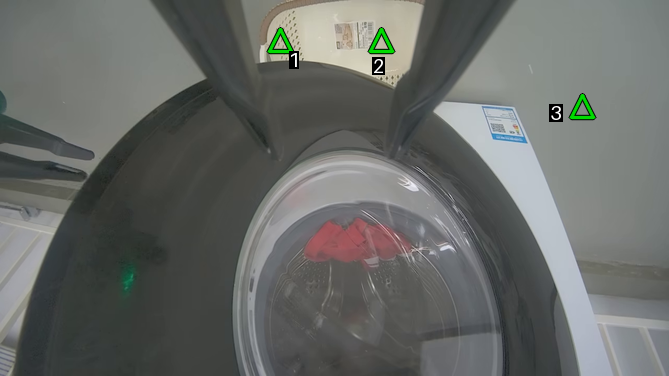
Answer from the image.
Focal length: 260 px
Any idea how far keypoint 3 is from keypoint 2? I get 45.8 cm.
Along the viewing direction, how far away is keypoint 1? It's roughly 42.3 cm from the lens.
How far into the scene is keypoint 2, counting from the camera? 47.1 cm.
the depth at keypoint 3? I'd estimate 52.2 cm.
